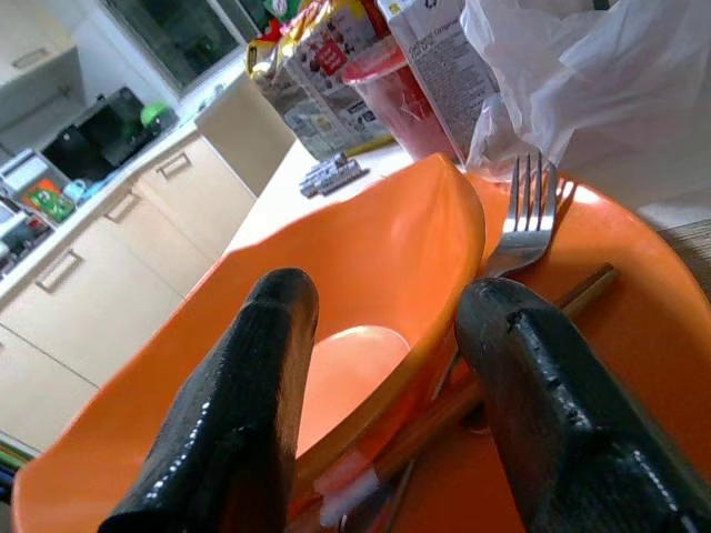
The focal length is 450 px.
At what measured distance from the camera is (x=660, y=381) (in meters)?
0.13

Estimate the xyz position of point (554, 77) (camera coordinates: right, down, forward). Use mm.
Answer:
(79, -75, 179)

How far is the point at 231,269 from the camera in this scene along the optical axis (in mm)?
236

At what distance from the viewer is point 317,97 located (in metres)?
0.42

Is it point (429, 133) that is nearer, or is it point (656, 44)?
point (656, 44)

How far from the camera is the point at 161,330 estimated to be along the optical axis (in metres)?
0.24

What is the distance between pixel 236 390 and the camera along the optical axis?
0.06 metres

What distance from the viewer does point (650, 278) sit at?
0.15m

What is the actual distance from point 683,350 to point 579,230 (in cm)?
6.9

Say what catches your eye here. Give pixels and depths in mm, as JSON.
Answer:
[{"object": "fork", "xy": [522, 222], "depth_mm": 205}]

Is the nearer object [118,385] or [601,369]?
[601,369]

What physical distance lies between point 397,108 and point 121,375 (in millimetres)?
235

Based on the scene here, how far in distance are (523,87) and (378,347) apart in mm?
129

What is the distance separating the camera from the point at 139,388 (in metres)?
0.23

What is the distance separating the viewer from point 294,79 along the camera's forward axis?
0.41 m

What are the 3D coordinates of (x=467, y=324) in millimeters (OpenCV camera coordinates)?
(25, 13, 100)

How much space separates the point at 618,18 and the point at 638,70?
0.02 m
